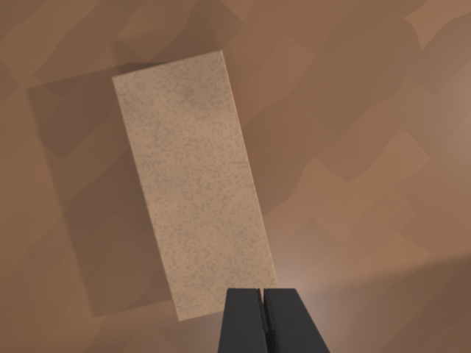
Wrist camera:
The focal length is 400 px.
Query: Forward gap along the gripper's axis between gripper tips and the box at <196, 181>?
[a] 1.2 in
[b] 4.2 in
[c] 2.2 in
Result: b
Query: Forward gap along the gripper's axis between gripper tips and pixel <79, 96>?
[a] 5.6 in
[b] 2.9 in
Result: a
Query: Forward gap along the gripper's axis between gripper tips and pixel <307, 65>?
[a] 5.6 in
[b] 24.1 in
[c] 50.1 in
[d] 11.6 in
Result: a
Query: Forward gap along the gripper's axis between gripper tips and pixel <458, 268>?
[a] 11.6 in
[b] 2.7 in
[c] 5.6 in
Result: c
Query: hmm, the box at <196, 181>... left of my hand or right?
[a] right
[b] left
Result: b
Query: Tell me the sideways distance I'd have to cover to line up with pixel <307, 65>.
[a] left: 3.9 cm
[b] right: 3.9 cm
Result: b
